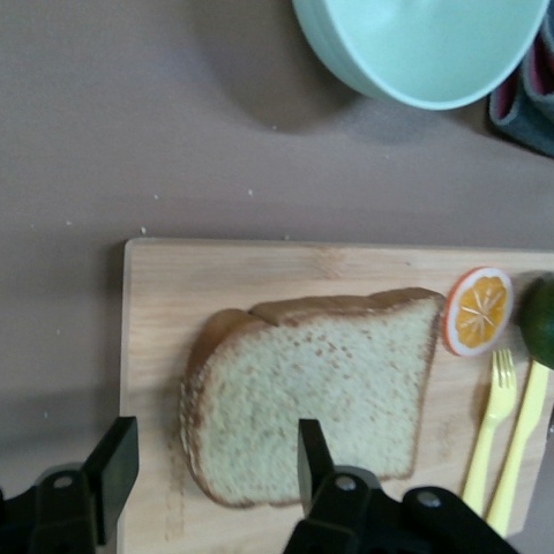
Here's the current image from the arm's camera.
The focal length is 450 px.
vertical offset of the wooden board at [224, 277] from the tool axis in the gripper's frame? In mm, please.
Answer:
up: 55
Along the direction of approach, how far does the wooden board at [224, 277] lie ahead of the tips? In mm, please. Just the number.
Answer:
52
